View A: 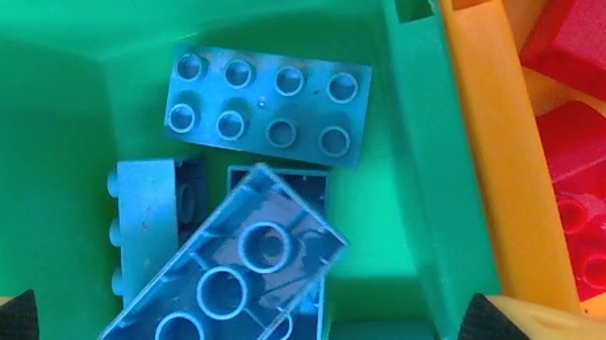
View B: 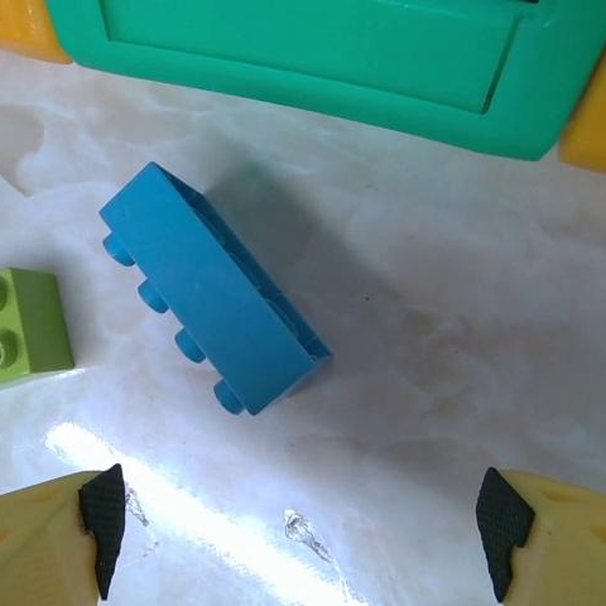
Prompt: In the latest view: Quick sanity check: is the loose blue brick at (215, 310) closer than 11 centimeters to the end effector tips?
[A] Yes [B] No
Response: [A]

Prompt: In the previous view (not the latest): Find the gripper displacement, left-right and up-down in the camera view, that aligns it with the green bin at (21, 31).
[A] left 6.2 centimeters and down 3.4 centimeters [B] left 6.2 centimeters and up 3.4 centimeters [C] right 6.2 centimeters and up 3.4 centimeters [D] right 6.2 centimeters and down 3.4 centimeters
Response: [B]

